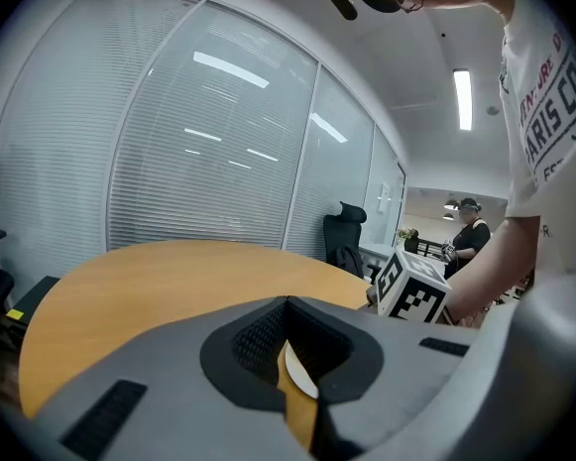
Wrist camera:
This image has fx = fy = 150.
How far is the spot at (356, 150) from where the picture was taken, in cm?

The depth is 136.1 cm.

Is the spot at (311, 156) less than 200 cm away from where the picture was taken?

Yes

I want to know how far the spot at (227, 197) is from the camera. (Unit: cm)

The camera is 77.6 cm from the spot at (227, 197).

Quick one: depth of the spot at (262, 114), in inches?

Looks like 29.8 in.

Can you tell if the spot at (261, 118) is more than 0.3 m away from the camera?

Yes

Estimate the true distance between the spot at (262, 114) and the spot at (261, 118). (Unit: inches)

Just about 1.1 in.

